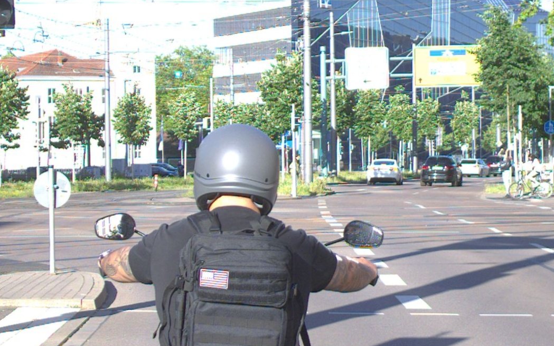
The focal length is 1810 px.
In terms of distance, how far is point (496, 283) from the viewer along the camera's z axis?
20.9 metres

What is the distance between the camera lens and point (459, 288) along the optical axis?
2021 centimetres

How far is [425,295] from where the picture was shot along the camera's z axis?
19.5 metres

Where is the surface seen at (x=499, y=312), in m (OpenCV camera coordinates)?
(2.16, 1.35, 17.60)

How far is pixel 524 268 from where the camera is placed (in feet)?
77.4

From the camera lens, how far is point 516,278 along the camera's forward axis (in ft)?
70.8

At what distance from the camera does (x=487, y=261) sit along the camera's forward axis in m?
24.8

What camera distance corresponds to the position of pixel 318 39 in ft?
243

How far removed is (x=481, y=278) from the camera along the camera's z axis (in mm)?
21591

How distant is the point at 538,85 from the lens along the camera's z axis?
244 feet

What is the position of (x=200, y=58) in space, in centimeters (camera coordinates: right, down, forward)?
(-316, -472, 7480)
